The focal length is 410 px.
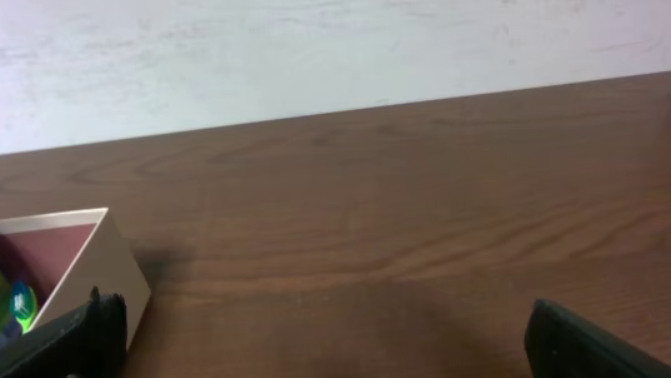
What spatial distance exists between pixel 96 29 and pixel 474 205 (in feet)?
1.72

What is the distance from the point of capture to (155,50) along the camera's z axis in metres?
0.55

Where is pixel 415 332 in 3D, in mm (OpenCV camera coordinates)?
(56, 100, 286)

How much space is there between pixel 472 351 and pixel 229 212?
27.0cm

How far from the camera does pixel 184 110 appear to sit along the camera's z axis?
1.957 ft

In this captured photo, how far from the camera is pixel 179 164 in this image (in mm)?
529

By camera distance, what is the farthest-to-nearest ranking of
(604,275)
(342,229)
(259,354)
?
1. (342,229)
2. (604,275)
3. (259,354)

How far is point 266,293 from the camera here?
1.080ft

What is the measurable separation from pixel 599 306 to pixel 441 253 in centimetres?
11.5

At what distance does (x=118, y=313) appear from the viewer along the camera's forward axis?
92mm

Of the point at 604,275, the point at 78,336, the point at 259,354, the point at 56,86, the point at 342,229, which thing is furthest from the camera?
the point at 56,86

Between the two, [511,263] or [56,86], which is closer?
[511,263]

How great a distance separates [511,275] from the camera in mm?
320

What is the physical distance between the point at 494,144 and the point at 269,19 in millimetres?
330

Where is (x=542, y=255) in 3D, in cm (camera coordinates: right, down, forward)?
(16.9, 5.4, 33.5)

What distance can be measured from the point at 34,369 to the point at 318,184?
0.39 metres

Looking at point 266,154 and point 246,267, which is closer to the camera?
point 246,267

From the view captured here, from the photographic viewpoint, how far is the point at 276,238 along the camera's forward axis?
0.39 metres

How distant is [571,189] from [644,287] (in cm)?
12.7

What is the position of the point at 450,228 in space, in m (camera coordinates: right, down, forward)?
(0.105, 0.036, 0.373)

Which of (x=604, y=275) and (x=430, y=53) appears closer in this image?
(x=604, y=275)

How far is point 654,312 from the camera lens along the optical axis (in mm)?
281

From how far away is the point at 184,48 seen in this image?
54.6 cm
